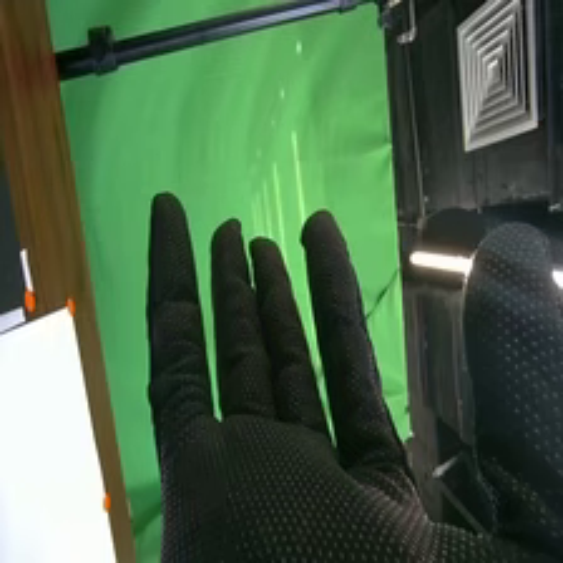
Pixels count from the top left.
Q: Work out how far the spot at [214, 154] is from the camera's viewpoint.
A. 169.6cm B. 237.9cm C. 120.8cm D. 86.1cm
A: C. 120.8cm
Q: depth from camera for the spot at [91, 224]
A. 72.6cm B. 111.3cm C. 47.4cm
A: B. 111.3cm
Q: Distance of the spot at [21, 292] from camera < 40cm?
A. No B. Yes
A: B. Yes
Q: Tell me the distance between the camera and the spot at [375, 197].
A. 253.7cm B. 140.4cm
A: B. 140.4cm
